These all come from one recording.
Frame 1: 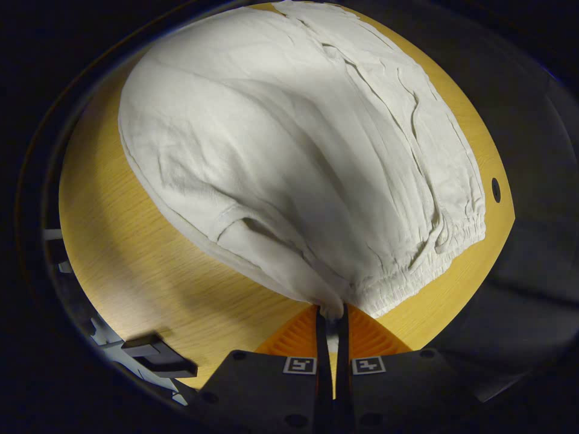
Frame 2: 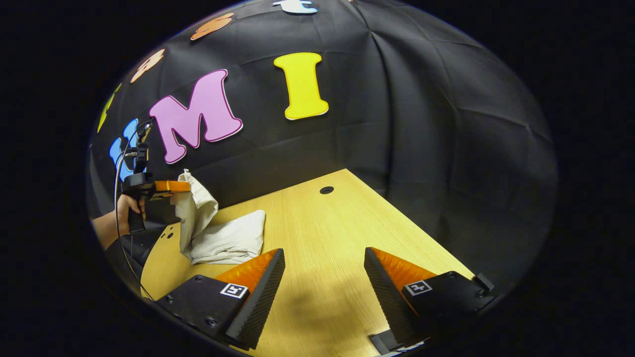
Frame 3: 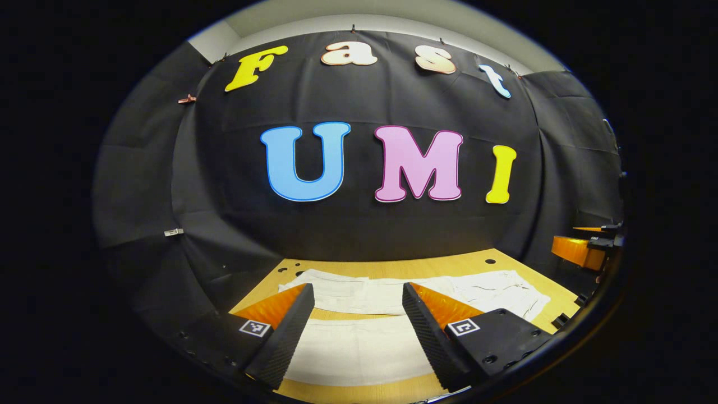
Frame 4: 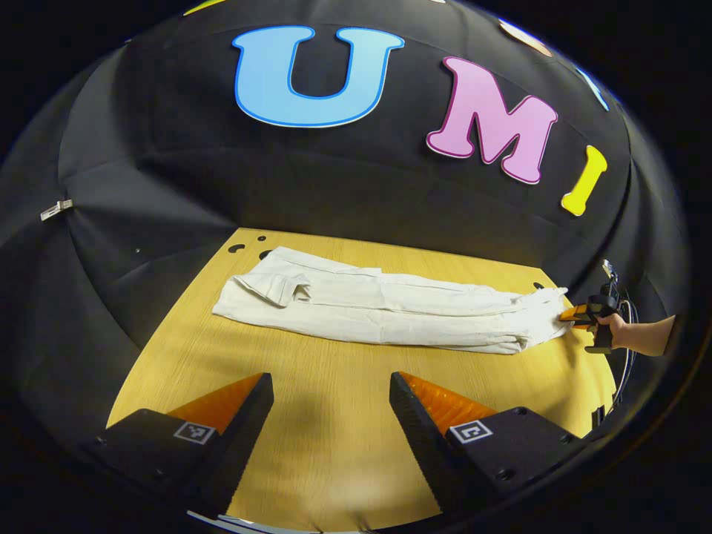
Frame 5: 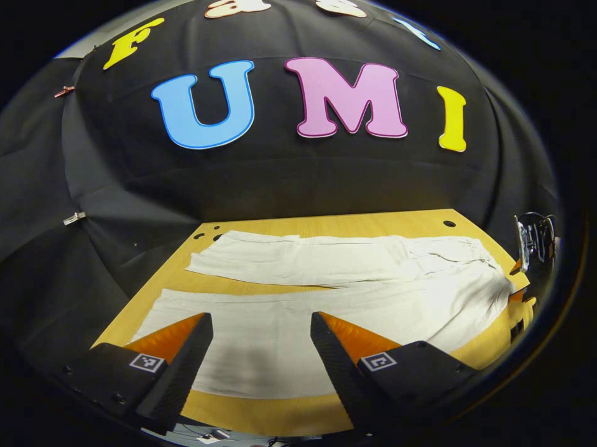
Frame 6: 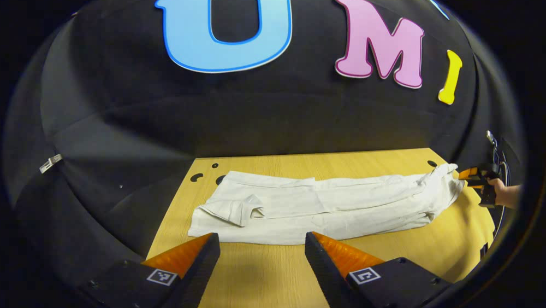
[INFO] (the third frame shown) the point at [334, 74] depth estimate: 20.4 inches
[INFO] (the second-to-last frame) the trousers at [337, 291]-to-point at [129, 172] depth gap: 5.0 inches
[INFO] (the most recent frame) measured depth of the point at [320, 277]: 3.6 inches
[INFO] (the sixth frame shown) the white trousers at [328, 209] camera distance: 15.5 inches
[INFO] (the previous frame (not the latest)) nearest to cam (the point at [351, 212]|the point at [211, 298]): the point at [211, 298]
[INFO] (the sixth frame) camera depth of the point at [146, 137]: 17.8 inches
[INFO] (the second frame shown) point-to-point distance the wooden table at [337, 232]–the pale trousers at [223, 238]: 14.5 inches
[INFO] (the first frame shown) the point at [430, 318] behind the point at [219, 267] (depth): 1.3 inches
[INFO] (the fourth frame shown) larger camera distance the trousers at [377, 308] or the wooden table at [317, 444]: the trousers
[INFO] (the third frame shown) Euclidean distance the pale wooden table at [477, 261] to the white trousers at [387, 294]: 19.0 inches
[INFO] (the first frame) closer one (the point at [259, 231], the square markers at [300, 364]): the square markers at [300, 364]
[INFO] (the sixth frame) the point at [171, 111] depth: 16.1 inches
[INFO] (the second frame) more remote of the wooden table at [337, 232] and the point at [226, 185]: the point at [226, 185]
